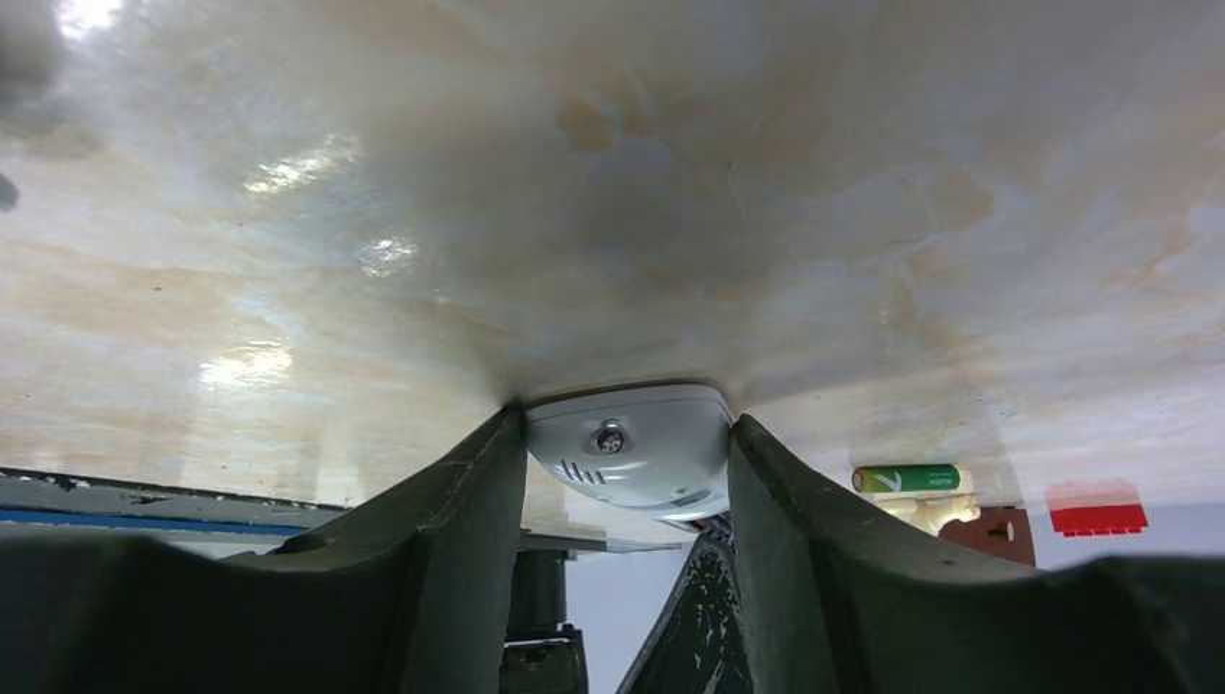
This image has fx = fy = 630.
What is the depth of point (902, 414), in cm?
16.9
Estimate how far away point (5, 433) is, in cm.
14.5
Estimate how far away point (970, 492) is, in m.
0.37
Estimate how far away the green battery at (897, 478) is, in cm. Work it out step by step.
True size ≈ 4.5 cm
Endpoints: (852, 480), (959, 477)
Apparent size = √((959 - 852)² + (480 - 477)²) = 107 px
Depth = focal length × true size / apparent size = 630 × 4.5 / 107 = 26.5 cm
